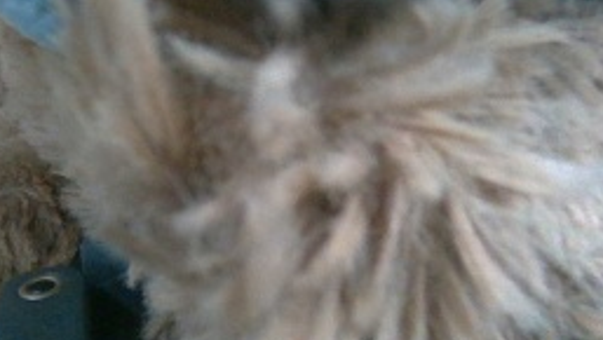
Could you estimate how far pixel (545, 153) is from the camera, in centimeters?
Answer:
It's 6.6 centimeters away.
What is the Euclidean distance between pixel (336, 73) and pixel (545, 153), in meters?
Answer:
I get 0.028 meters.
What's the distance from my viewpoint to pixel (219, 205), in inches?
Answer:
The camera is 2.4 inches from pixel (219, 205).
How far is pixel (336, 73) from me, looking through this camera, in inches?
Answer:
I'd say 2.4 inches.
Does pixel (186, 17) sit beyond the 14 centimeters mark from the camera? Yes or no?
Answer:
No
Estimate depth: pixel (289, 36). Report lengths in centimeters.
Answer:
About 6.2 centimeters from the camera.
